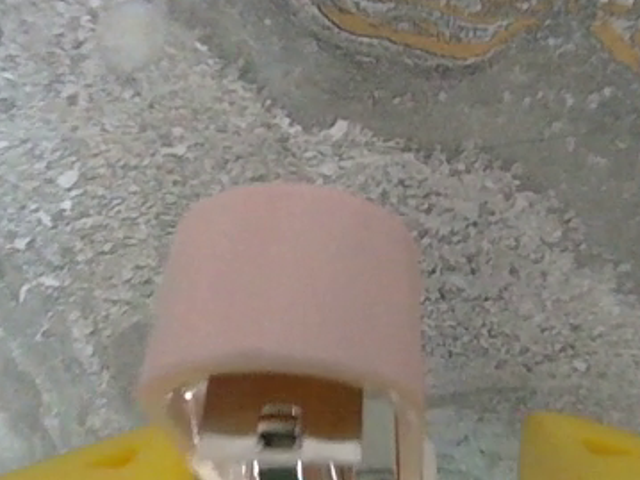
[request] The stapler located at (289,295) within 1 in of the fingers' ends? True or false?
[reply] false
